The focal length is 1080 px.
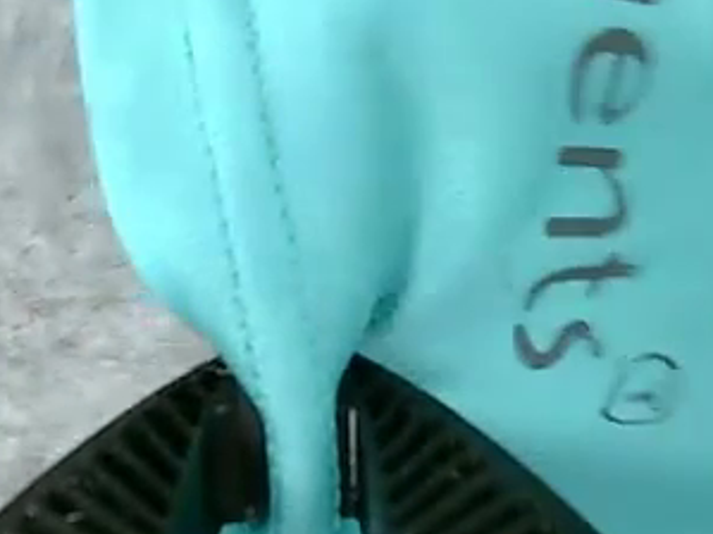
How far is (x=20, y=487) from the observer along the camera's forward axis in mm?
191

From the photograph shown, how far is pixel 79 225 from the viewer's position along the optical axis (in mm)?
177

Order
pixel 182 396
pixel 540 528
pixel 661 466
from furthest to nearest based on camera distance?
pixel 661 466
pixel 182 396
pixel 540 528

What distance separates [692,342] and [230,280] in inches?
2.88

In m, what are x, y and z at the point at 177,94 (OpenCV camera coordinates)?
(-0.022, -0.021, 0.129)

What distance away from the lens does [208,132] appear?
0.13 metres

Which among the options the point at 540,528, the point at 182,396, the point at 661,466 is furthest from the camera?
the point at 661,466

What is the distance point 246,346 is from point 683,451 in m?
0.07

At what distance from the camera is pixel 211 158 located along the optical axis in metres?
0.13

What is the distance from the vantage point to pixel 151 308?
180 millimetres

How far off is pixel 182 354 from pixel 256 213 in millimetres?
61

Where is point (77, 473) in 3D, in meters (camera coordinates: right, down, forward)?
(-0.028, 0.020, 0.108)

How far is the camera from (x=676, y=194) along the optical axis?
15.6 centimetres

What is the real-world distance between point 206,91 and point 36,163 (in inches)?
2.24

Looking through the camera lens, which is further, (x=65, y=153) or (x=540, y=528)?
(x=65, y=153)

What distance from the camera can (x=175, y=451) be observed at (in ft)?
0.37

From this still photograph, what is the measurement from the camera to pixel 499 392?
0.523 feet

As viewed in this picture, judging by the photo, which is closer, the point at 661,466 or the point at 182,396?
the point at 182,396

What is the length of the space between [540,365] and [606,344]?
0.41 inches

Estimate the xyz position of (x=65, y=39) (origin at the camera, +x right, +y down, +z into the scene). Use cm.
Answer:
(-4.6, -3.6, 16.8)

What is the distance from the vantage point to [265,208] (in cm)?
13.0

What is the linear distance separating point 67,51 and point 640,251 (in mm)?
93
